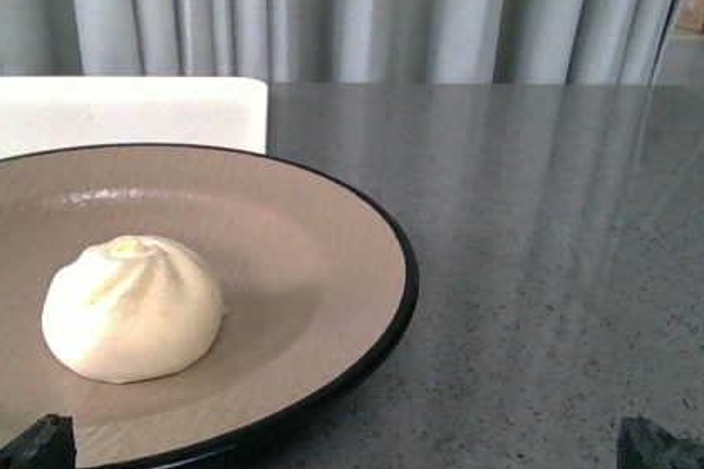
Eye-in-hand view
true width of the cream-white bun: 0.058 m
